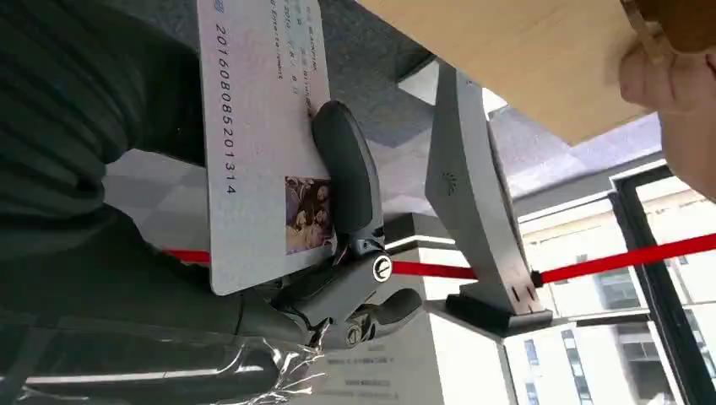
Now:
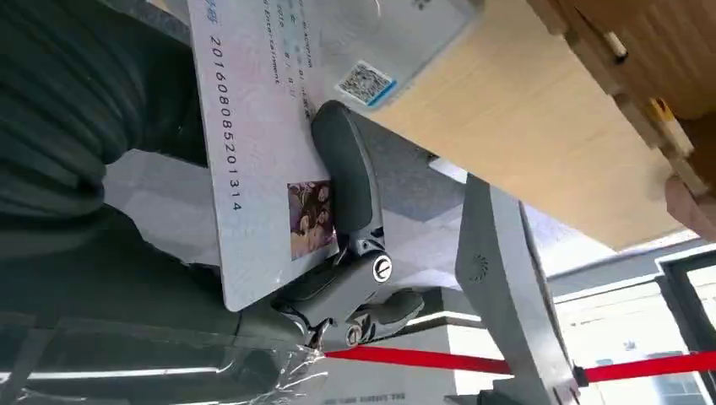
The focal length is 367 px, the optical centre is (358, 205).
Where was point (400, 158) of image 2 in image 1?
[369, 79]
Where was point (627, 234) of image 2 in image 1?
[583, 128]
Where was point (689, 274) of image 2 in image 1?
[638, 189]
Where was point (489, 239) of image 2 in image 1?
[457, 156]
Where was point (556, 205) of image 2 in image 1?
[519, 93]
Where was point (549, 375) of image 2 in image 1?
[509, 276]
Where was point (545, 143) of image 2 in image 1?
[508, 17]
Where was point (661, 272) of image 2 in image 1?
[614, 189]
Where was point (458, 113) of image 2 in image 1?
out of view
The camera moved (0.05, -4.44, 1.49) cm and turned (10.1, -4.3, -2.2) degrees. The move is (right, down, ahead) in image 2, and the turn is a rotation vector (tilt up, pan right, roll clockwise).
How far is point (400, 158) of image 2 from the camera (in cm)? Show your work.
Same point in image 1: (369, 79)
Lens distortion: small
With the camera's turn undone = (369, 79) rotated by (-10.1, 4.3, 2.2) degrees = (399, 148)
Shift in y = 148 - 158 = -10 px
Pixels from centre = 148 - 205 = -57 px
Depth = (focal length * move down - pixels from centre * move ahead) / shift = (367 * (-4.44) - (-57) * 1.49) / (-10) = (-1629.48 - (-84.93)) / (-10) = -1544.55 / (-10) = 154.5 cm
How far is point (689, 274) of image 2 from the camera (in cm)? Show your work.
Same point in image 1: (638, 189)
Lens distortion: small
With the camera's turn undone = (638, 189) rotated by (-10.1, 4.3, 2.2) degrees = (687, 267)
Shift in y = 267 - 274 = -7 px, too small to triangulate
Depth ~ 264.9 cm
